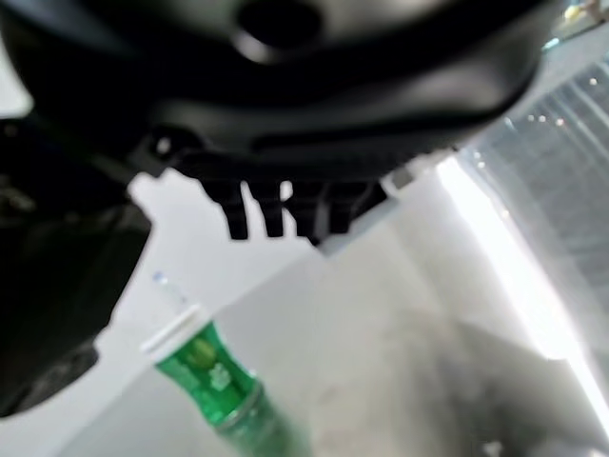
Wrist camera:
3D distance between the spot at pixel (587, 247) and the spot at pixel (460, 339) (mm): 73
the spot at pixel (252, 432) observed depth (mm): 212
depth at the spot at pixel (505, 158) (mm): 327
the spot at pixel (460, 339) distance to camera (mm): 141
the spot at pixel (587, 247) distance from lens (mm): 133
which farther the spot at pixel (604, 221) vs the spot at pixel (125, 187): spot at pixel (604, 221)
